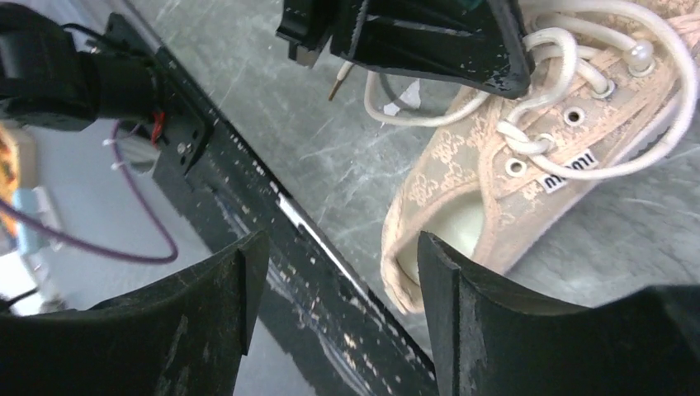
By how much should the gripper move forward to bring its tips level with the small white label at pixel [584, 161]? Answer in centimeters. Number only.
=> 3.0
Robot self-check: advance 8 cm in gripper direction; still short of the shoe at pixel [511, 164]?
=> no
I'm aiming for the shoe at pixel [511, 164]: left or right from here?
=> right
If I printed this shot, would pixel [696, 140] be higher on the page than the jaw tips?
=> yes
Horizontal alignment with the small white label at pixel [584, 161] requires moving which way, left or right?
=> right
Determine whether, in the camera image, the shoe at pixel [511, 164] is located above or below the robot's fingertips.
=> above
